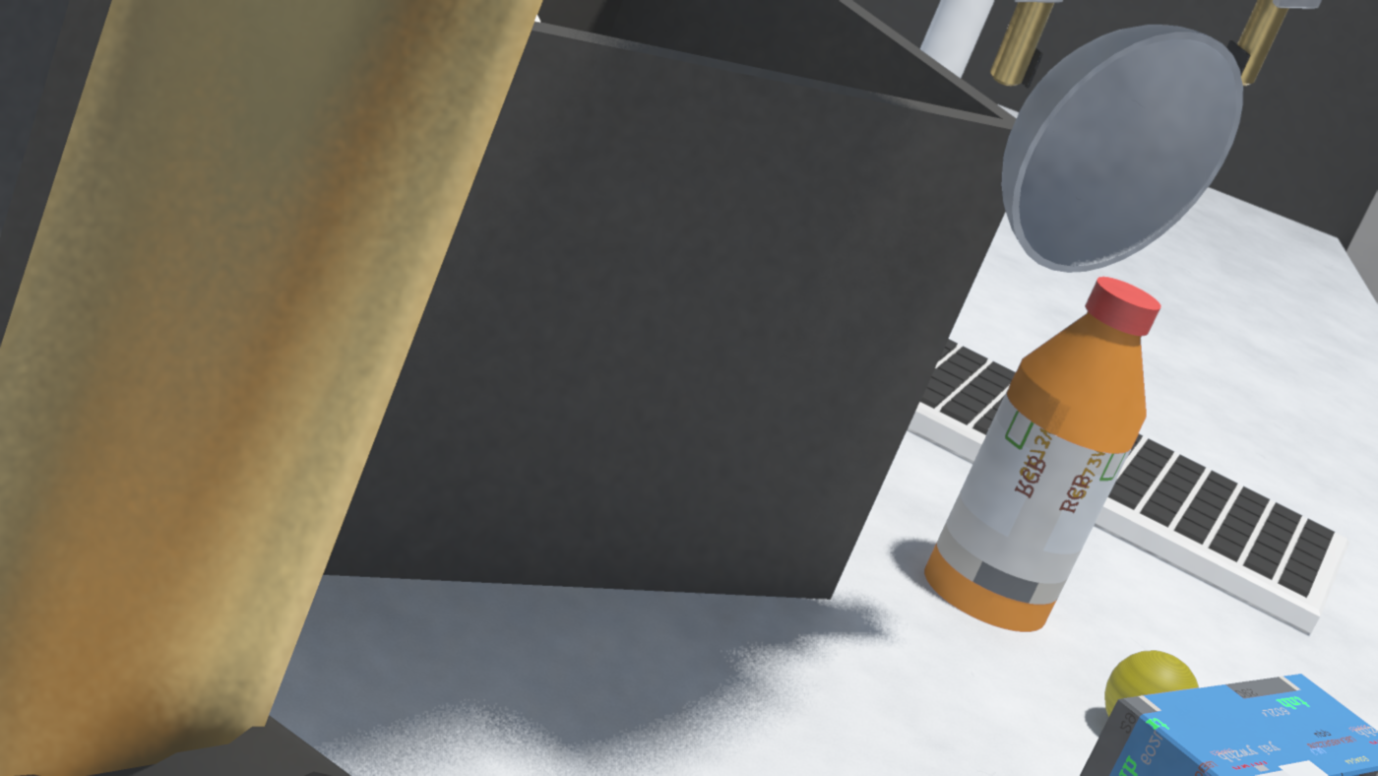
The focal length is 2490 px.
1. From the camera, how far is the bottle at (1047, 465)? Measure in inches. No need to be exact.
42
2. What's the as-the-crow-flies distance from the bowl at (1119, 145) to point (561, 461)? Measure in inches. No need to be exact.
10
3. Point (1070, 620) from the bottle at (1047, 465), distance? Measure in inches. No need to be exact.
4
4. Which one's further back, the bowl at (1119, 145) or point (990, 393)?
point (990, 393)
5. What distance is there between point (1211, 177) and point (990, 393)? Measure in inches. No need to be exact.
15
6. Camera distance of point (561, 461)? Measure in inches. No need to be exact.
37
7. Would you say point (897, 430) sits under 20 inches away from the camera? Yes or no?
no
